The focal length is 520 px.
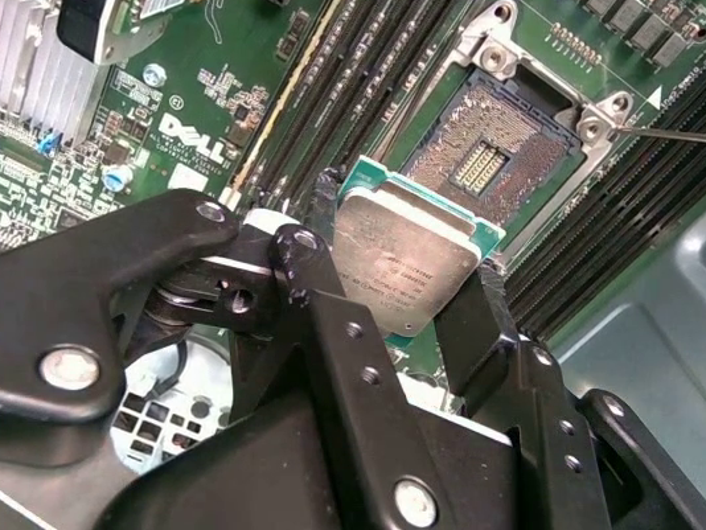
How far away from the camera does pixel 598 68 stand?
0.184 m

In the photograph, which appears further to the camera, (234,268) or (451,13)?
(451,13)

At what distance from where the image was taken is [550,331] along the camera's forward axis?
0.798ft

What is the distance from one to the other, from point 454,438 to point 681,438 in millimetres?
138

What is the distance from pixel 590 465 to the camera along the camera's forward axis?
0.087m

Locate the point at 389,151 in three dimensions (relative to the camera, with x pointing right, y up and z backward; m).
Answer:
(0.014, 0.043, -0.201)

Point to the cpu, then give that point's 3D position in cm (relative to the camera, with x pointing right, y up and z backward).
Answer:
[403,261], at (1.4, 0.1, -14.3)

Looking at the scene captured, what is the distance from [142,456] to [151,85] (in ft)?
0.599

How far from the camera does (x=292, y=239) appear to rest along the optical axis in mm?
112

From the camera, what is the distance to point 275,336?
0.099 metres

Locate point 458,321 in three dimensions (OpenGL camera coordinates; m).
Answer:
(0.029, -0.016, -0.145)

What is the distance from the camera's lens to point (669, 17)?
0.569 ft

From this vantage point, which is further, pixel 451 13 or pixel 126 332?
pixel 451 13

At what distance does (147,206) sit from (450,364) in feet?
0.282

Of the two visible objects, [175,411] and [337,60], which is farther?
[175,411]

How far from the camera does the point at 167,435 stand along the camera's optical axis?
28.2 cm

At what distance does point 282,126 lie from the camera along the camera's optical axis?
7.72 inches

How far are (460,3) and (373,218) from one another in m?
0.089
